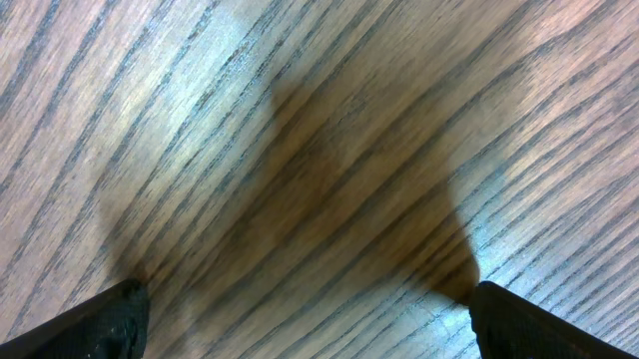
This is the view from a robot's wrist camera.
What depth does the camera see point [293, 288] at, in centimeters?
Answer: Somewhere near 9.8cm.
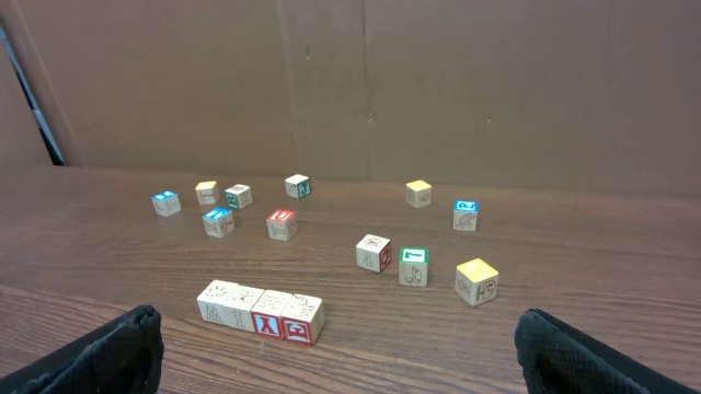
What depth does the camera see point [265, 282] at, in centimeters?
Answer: Somewhere near 40.7cm.
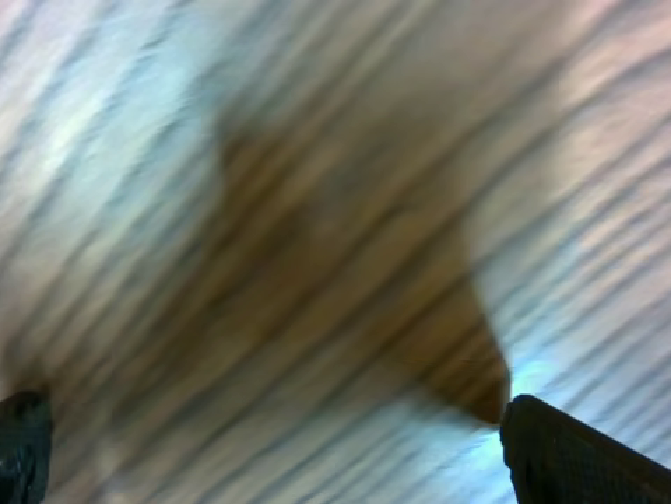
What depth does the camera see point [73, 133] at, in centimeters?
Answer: Somewhere near 7.7cm.
